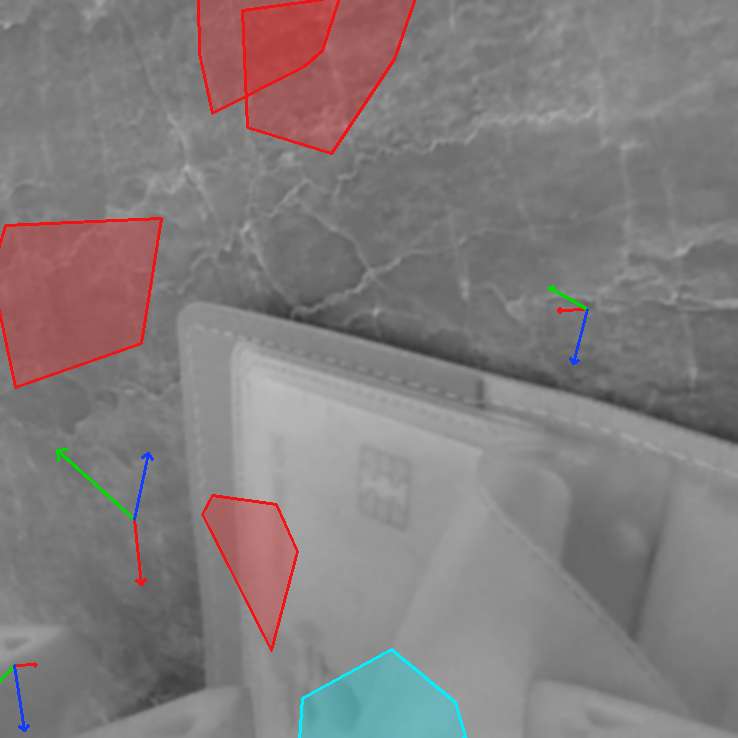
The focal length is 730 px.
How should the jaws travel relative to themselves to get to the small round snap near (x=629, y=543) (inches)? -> right: 1.2 / up: 0.9 / forward: 0.2
